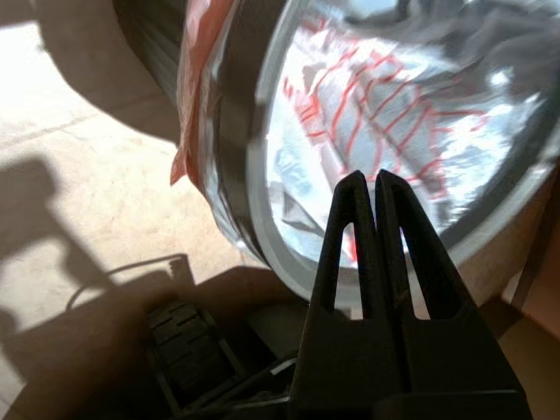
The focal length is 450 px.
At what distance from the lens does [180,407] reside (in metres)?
0.500

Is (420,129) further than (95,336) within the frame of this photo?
No

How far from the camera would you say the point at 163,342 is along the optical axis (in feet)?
1.754

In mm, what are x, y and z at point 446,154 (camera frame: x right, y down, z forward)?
(122, -41, 315)

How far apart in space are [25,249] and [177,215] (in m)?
0.158

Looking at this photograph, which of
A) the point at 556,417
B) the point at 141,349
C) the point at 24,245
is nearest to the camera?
the point at 24,245

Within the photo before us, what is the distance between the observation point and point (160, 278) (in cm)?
60.1

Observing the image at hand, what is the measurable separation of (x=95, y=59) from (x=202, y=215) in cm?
23.1

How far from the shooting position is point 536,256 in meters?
1.156

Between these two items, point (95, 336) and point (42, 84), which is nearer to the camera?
point (42, 84)

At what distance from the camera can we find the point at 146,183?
514 mm

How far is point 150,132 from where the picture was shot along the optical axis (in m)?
0.484

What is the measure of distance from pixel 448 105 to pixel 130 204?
361 mm

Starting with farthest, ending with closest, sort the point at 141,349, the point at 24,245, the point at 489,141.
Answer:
the point at 141,349 → the point at 24,245 → the point at 489,141

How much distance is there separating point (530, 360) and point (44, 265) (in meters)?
1.121

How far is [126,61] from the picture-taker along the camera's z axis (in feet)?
1.419

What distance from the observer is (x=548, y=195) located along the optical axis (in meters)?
1.046

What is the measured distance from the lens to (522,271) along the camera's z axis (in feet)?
4.011

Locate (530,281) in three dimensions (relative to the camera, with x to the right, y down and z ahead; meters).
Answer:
(0.718, 0.205, 1.202)

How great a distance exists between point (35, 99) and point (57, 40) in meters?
0.056

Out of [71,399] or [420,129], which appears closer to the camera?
[420,129]

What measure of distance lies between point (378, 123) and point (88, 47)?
0.267m

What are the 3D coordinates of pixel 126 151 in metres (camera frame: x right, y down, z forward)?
(-0.157, -0.061, 0.482)
